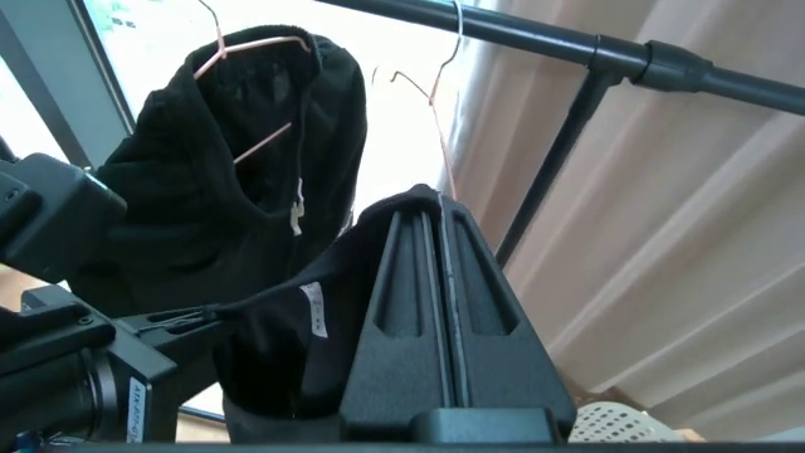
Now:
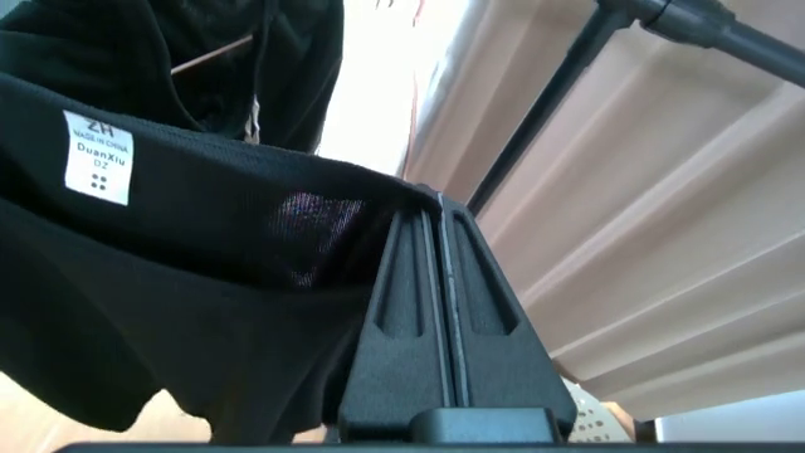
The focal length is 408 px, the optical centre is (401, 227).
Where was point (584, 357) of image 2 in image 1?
[645, 383]
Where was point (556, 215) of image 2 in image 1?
[589, 244]
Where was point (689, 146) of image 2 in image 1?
[708, 165]
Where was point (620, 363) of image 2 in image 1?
[684, 386]
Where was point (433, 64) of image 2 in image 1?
[450, 124]
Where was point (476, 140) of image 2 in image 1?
[500, 183]
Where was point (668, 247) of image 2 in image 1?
[709, 262]
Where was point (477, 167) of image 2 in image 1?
[505, 209]
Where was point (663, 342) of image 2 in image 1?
[725, 361]
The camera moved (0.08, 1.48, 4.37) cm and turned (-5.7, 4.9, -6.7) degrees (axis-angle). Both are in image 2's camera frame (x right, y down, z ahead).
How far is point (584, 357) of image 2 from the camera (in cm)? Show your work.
Same point in image 1: (645, 383)
Lens distortion: small
Corrected for the turn = (645, 383) rotated by (5.7, -4.9, 6.7) degrees = (577, 356)
Disparity in x = 577 - 584 = -7 px, too small to triangulate
Depth by eye ≈ 103.9 cm
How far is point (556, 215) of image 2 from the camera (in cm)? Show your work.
Same point in image 1: (589, 244)
Lens distortion: small
Corrected for the turn = (589, 244) rotated by (5.7, -4.9, 6.7) degrees = (547, 223)
Disparity in x = 547 - 556 = -9 px, too small to triangulate
Depth by eye ≈ 74.6 cm
